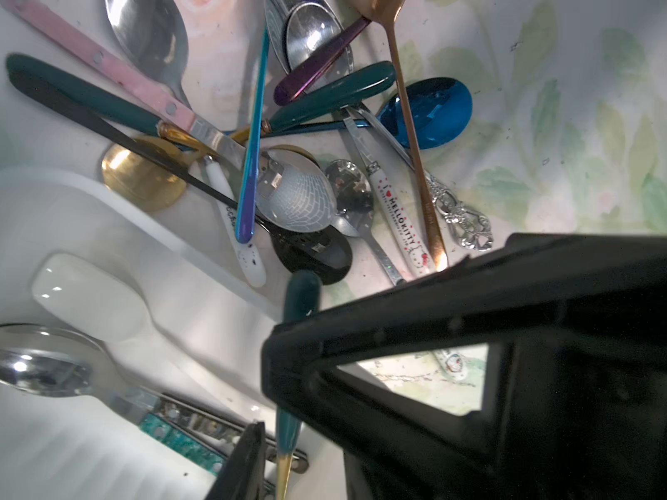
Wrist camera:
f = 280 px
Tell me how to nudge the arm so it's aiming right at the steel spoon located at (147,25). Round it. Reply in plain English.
4 in left and 5 in up should do it.

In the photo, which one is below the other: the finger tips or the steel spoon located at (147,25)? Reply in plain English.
The finger tips appear below the steel spoon located at (147,25) in the photo.

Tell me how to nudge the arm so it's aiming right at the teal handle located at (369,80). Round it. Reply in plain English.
2 in right and 4 in up should do it.

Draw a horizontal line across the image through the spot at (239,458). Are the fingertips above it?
Yes.

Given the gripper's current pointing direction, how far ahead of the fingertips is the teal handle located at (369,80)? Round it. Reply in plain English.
Roughly 5 in ahead of the tips.

